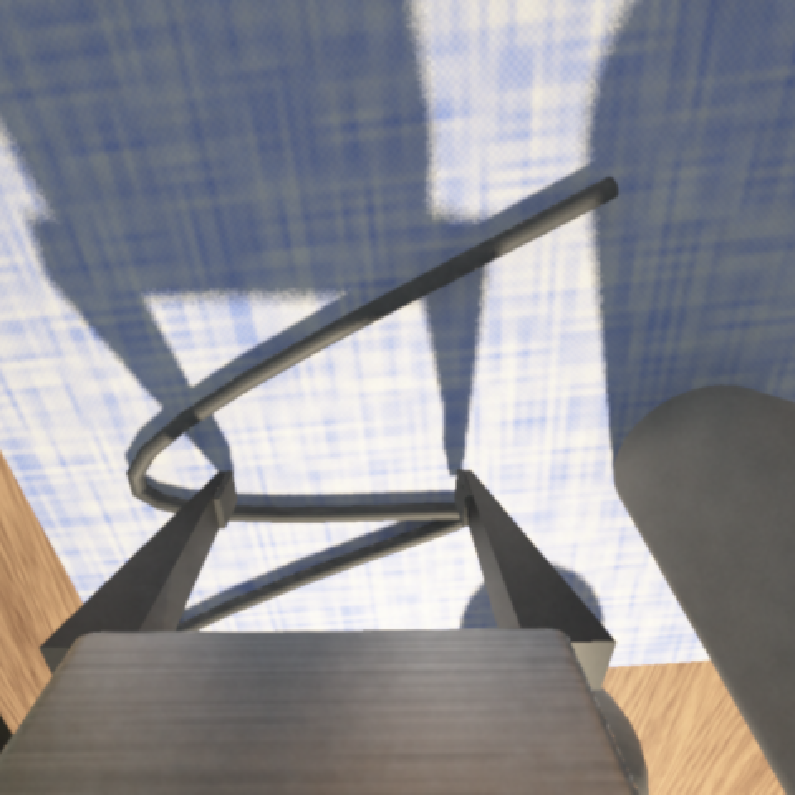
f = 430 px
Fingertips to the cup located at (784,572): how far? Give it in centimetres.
12.3
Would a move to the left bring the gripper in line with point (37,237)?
Yes
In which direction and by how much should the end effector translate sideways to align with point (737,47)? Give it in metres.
0.107 to the right
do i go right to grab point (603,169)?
Yes
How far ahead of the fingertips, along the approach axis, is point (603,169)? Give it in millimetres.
6
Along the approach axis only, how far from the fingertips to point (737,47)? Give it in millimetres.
6
